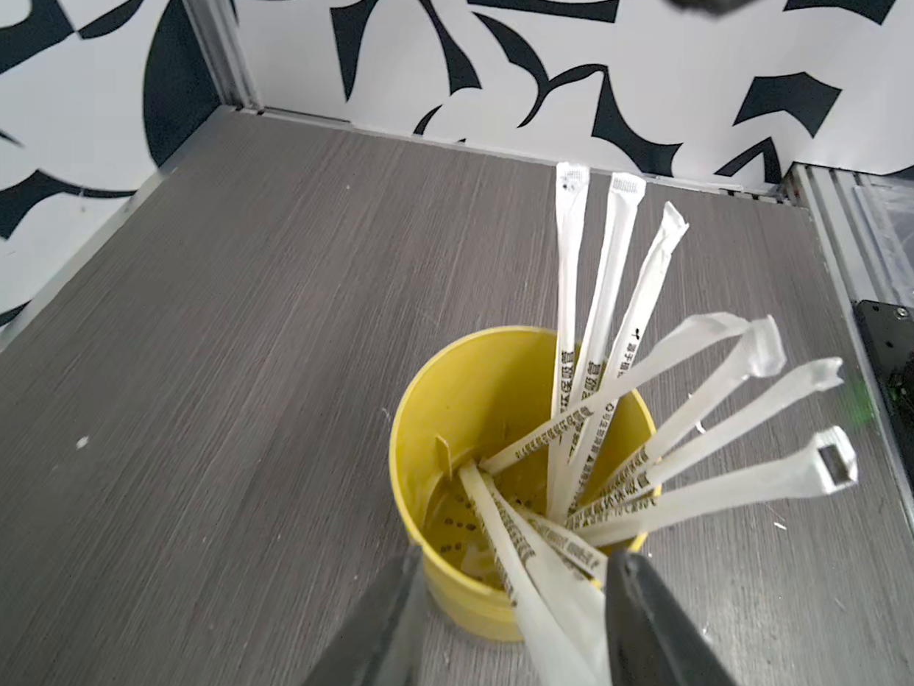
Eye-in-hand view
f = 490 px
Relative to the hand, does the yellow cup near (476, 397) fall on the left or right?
left
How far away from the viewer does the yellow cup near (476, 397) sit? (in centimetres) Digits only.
27.2
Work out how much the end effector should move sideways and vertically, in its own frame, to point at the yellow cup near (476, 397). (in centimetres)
left: 1.7 and down: 7.8
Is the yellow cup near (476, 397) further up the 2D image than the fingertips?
yes
